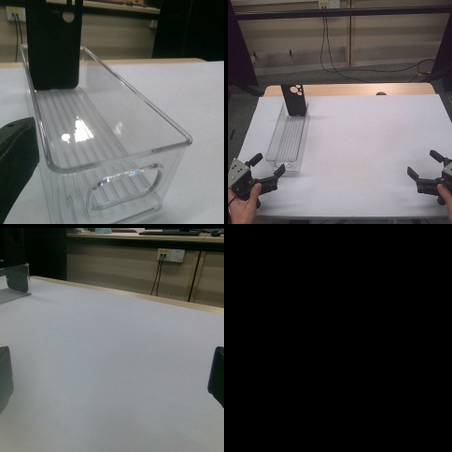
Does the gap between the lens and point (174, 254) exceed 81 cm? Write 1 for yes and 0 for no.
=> 1
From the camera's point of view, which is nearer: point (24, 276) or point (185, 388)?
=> point (185, 388)
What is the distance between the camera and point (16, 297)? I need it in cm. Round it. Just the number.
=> 44
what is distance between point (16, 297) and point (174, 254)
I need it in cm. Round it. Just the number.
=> 125
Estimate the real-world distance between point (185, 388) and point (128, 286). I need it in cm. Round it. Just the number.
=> 151
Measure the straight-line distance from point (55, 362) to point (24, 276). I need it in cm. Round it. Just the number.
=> 29
